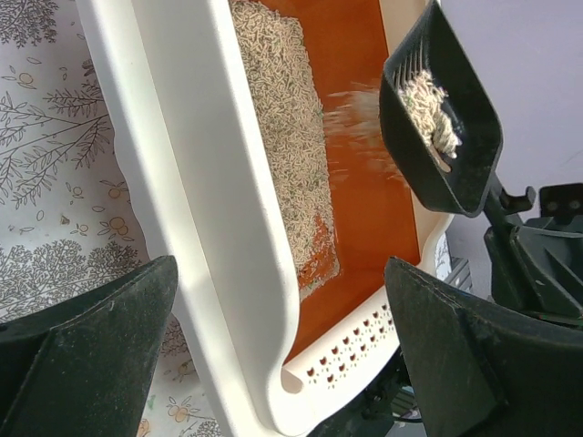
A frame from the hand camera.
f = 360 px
<question>What distance separates the surface at [178, 44] from the camera? Give it in centimeters. Reply in plain English.</question>
<answer>Maybe 17.0 centimetres.</answer>
<question>For this image, determine the depth of the surface at [182, 320]. Give it in centimeters. Reply in plain English.</question>
<answer>Roughly 21.5 centimetres from the viewpoint.</answer>
<question>Does the surface at [44, 69] lie beyond 10 centimetres of the camera? Yes or no?</question>
<answer>yes</answer>
<question>Give me the direct distance from the surface at [62, 39] to the surface at [44, 69]. Give it in centimeters. Reply in plain English.</question>
<answer>About 2.7 centimetres apart.</answer>
<question>camera to the surface at [62, 39] distance pls
Give it in centimeters. Reply in plain English.</question>
<answer>25.9 centimetres.</answer>
<question>What's the range from the camera to the surface at [451, 86]? Give it in centimeters. Reply in plain English.</question>
<answer>24.8 centimetres.</answer>
<question>Could you estimate how far the surface at [111, 45] is from the camera? Give it in centimeters. Reply in plain English.</question>
<answer>Around 17.4 centimetres.</answer>
<question>What's the range from the camera to the surface at [53, 361]? Give it in centimeters. Reply in plain English.</question>
<answer>It's 7.1 centimetres away.</answer>
